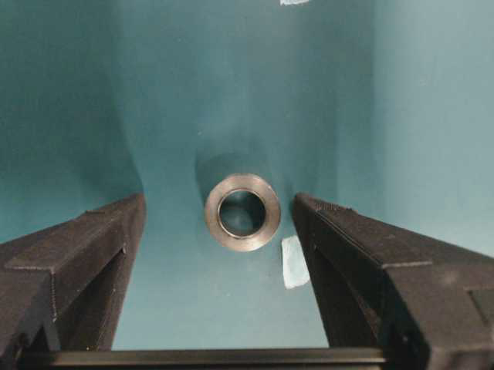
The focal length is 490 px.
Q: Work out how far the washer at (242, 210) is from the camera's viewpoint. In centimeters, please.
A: 17 cm
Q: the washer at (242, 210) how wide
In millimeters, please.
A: 25 mm
